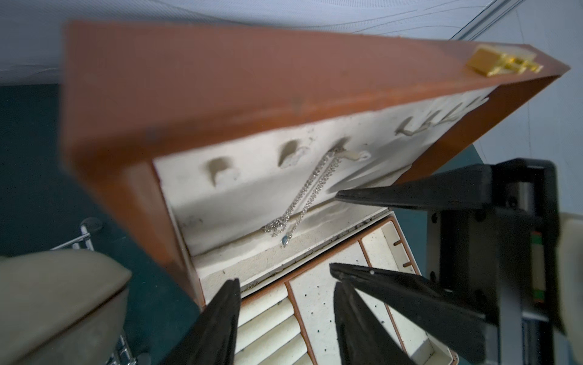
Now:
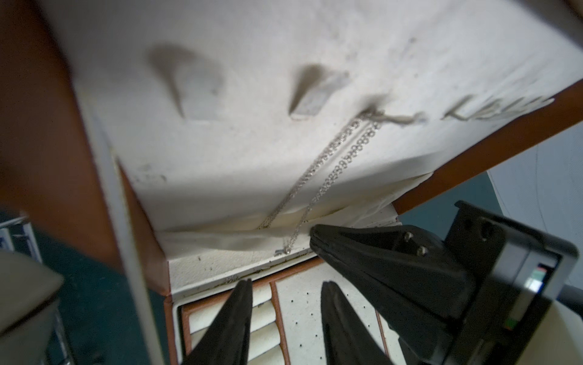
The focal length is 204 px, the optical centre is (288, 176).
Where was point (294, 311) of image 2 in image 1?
[308, 303]
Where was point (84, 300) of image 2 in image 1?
[130, 301]
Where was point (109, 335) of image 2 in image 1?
[151, 331]
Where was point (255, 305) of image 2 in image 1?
[273, 297]
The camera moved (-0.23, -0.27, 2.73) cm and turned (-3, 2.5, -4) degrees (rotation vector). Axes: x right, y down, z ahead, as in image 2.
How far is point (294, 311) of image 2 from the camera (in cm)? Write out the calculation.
Same point in image 1: (308, 303)
Lens distortion: small, but non-square pixels can throw off triangulation
Depth ≈ 15.5 cm
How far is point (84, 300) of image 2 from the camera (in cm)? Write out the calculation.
Same point in image 1: (130, 301)
Lens distortion: small, but non-square pixels can throw off triangulation
Depth ≈ 14.9 cm
